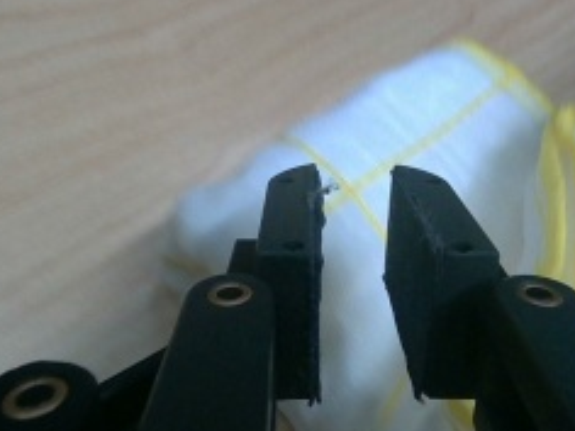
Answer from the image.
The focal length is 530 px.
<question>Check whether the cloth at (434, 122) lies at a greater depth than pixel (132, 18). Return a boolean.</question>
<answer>false</answer>
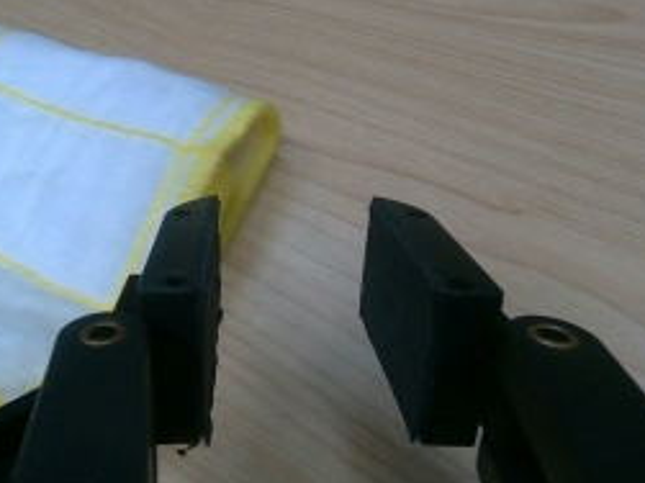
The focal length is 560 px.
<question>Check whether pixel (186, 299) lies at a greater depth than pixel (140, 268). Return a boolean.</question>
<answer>false</answer>
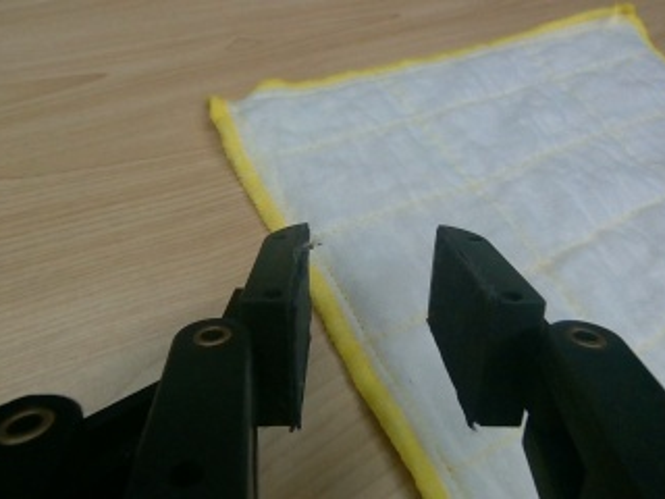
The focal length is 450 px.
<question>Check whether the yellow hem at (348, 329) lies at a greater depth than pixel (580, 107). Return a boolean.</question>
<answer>false</answer>
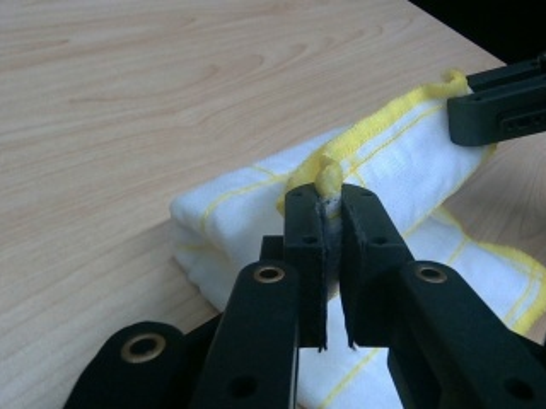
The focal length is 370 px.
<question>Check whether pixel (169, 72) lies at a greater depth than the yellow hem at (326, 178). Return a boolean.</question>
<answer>true</answer>
